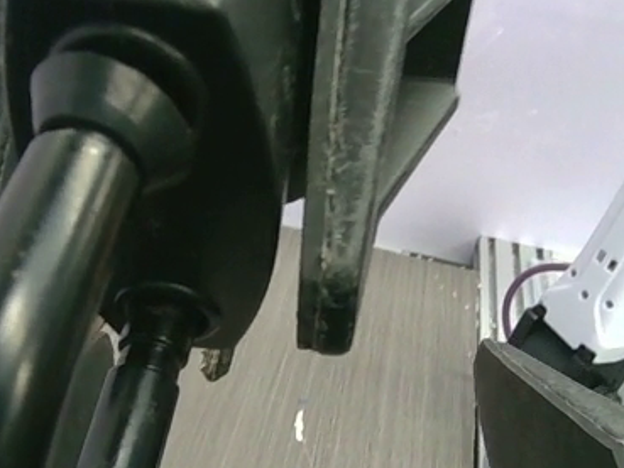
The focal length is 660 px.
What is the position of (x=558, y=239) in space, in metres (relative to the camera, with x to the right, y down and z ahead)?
(0.302, 0.007, 0.816)

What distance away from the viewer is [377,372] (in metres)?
0.618

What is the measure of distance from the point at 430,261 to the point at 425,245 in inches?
3.20

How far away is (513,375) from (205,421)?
0.462 meters

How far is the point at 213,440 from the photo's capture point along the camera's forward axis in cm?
53.1

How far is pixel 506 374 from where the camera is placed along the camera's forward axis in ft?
0.408

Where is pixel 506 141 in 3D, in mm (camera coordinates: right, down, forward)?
(219, -104, 755)

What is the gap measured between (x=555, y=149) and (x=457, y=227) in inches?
5.84

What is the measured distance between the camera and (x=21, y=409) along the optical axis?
42 millimetres

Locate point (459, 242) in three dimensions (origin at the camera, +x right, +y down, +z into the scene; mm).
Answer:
(185, 12, 841)

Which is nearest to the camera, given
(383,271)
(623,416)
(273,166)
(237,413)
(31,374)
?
(31,374)

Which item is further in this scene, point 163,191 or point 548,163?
point 548,163

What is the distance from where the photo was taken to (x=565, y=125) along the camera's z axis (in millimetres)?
734

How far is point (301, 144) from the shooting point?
0.074 meters

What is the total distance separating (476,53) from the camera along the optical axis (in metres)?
0.705

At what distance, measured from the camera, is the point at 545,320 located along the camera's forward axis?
485 mm

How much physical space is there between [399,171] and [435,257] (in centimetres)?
76.2

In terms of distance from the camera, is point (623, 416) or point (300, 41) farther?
point (623, 416)

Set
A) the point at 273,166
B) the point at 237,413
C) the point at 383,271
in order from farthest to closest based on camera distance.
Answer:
the point at 383,271, the point at 237,413, the point at 273,166

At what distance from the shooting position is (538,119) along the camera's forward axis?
734mm

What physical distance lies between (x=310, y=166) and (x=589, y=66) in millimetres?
709

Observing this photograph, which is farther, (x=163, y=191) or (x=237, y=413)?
(x=237, y=413)
